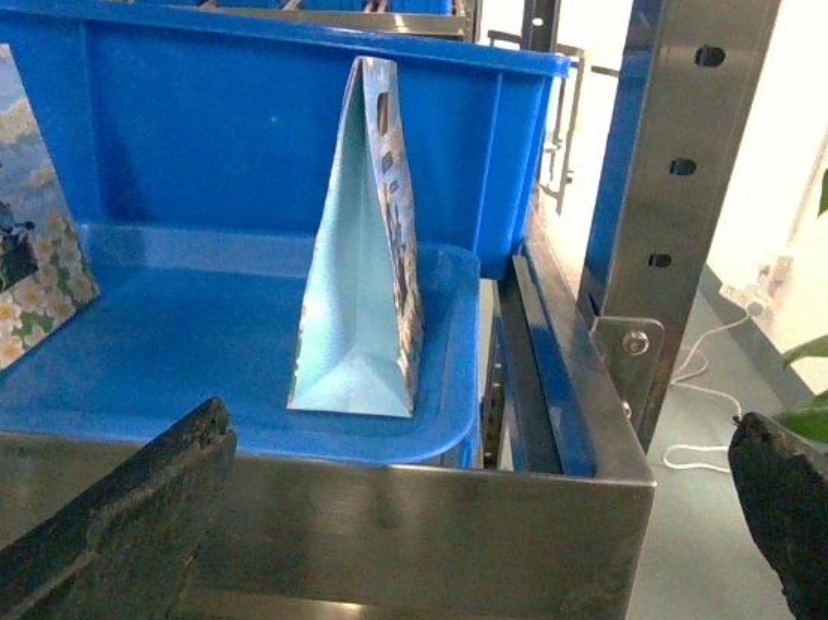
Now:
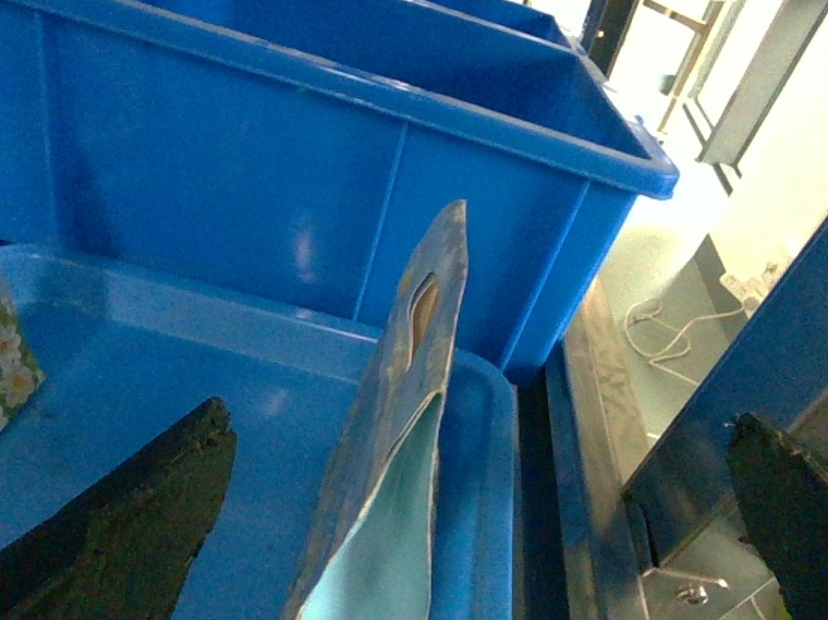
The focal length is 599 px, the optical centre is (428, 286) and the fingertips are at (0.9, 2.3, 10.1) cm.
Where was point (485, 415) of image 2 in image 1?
[455, 273]
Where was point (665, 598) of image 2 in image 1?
[612, 345]
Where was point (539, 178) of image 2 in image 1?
[465, 81]
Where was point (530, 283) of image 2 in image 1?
[479, 170]
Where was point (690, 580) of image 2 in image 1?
[629, 322]
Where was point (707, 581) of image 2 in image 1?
[644, 322]
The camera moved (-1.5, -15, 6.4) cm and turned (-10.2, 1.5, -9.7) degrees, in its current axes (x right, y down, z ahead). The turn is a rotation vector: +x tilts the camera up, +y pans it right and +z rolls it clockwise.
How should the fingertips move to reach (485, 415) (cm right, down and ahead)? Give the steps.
Same point in image 1: (455, 273)
Lens distortion: small
Without the rotation = (455, 273) rotated by (10.2, -1.5, 9.7) degrees = (451, 169)
Disparity in y = 169 - 415 = -246 px
Pixels from centre = 169 - 286 = -117 px
Depth = (focal length * move down - pixels from centre * move ahead) / disparity = (599 * (-15) - (-117) * 6.4) / (-246) = (-8985 - (-748.8)) / (-246) = -8236.2 / (-246) = 33.5 cm
Right of the camera = (x - centre x) * depth / focal length = (485 - 428) * 33.5 / 599 = 3.2 cm
Down from the camera = (y - centre y) * depth / focal length = (415 - 286) * 33.5 / 599 = 7.2 cm
Offset = (right, down, depth) - fingertips = (3.2, 7.2, 33.5) - (0.9, 2.3, 10.1) = (2.3, 4.9, 23.4) cm
Between the fingers? no
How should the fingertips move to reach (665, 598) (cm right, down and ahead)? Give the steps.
Same point in image 1: (612, 345)
Lens distortion: small
Without the rotation = (612, 345) rotated by (10.2, -1.5, 9.7) degrees = (591, 267)
Disparity in y = 267 - 598 = -331 px
Pixels from centre = 267 - 286 = -19 px
Depth = (focal length * move down - pixels from centre * move ahead) / disparity = (599 * (-15) - (-19) * 6.4) / (-331) = (-8985 - (-121.6)) / (-331) = -8863.4 / (-331) = 26.8 cm
Right of the camera = (x - centre x) * depth / focal length = (665 - 428) * 26.8 / 599 = 10.6 cm
Down from the camera = (y - centre y) * depth / focal length = (598 - 286) * 26.8 / 599 = 14.0 cm
Offset = (right, down, depth) - fingertips = (10.6, 14.0, 26.8) - (0.9, 2.3, 10.1) = (9.7, 11.7, 16.7) cm
Between the fingers? no
